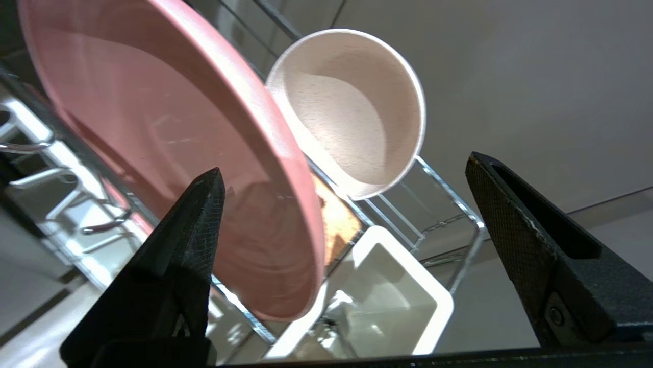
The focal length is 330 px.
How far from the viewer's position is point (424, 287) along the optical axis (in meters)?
0.228

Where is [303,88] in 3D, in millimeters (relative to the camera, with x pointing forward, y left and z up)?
(271, 19, 81)

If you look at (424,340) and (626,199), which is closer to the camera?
(424,340)

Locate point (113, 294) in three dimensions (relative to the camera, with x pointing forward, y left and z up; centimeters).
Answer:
(6.7, 4.3, -2.2)

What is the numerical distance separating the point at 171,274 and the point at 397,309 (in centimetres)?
21.3

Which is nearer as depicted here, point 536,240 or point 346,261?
point 536,240

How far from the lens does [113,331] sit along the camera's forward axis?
0.200 ft

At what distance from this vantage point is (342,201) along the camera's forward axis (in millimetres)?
240

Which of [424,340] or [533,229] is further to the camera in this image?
[424,340]

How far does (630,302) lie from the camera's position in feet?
0.204

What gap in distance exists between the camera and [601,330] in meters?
0.062

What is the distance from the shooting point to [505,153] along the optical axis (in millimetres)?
360

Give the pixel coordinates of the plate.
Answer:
(169, 128)

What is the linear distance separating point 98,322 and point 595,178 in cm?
39.5

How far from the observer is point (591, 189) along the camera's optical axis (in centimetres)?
32.6

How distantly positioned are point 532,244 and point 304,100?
0.229m

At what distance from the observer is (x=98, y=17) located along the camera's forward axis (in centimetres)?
15.0

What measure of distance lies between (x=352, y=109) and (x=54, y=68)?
0.644 ft
